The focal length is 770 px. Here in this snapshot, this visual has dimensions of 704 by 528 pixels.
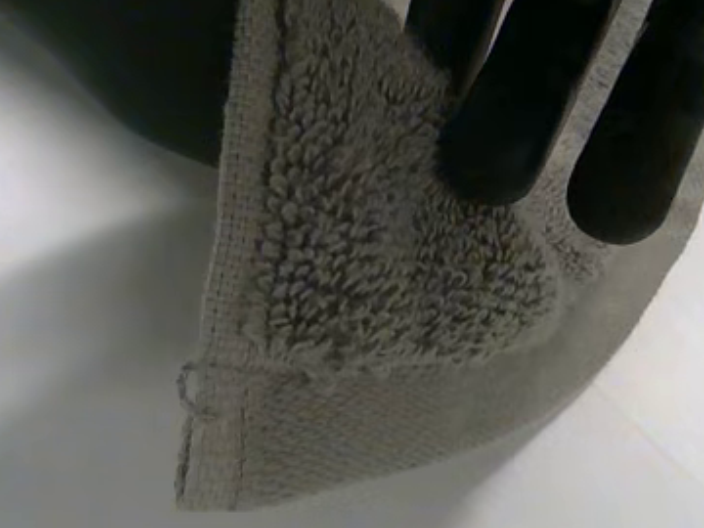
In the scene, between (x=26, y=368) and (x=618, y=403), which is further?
(x=618, y=403)

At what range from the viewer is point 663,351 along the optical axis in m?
0.210

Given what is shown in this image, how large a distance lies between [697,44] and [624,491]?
0.105m

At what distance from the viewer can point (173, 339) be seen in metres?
0.150

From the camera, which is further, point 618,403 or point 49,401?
point 618,403

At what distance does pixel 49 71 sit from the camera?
0.183m

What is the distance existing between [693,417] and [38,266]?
0.161 meters

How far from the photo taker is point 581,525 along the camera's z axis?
6.36 inches

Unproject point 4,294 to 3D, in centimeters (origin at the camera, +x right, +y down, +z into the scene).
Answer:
(-6.3, 0.5, 14.2)

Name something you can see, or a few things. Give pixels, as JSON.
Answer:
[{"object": "towel", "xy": [372, 290]}]

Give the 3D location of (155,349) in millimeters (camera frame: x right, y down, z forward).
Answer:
(-37, 16, 147)

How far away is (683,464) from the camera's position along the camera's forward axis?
0.185 meters

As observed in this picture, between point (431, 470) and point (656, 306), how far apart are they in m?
0.103

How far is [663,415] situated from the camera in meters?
0.193

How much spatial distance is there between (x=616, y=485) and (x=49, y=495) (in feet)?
0.386

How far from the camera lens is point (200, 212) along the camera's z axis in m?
0.173

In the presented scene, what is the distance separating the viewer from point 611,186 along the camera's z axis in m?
0.114
